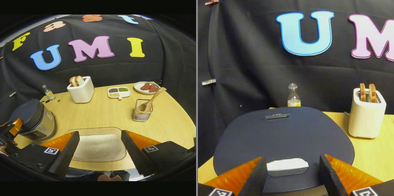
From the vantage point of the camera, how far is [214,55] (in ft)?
2.63

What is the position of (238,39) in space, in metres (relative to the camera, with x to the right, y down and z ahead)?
(-0.390, -0.451, 0.781)

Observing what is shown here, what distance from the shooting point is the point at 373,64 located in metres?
0.67

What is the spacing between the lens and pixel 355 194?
0.195 ft

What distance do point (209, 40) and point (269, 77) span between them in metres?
0.57

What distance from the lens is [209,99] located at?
2.657 feet

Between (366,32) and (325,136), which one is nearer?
(325,136)

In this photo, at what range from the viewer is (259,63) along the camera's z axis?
80.3 centimetres

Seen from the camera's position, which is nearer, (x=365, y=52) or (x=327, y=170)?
(x=327, y=170)

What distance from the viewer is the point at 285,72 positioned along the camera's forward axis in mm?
795

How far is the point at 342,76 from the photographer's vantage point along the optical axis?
73.8cm

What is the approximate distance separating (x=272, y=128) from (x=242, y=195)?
0.17m

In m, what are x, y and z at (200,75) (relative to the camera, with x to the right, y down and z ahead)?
(-0.639, -0.178, 0.727)

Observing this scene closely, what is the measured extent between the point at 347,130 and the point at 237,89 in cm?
75.4

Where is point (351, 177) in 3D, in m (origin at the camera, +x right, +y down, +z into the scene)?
(0.049, 0.078, 0.092)

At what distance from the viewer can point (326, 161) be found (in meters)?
0.13

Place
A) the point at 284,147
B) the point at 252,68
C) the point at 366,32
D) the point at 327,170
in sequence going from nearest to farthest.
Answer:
1. the point at 327,170
2. the point at 284,147
3. the point at 366,32
4. the point at 252,68

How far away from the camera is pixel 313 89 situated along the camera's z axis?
80.5 centimetres

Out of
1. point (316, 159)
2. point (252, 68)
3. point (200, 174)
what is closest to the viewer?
point (316, 159)

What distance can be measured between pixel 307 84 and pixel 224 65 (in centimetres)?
60.1

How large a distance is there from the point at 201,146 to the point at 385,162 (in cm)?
101.5

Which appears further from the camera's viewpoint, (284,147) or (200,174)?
(200,174)

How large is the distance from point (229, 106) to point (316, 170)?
3.043ft
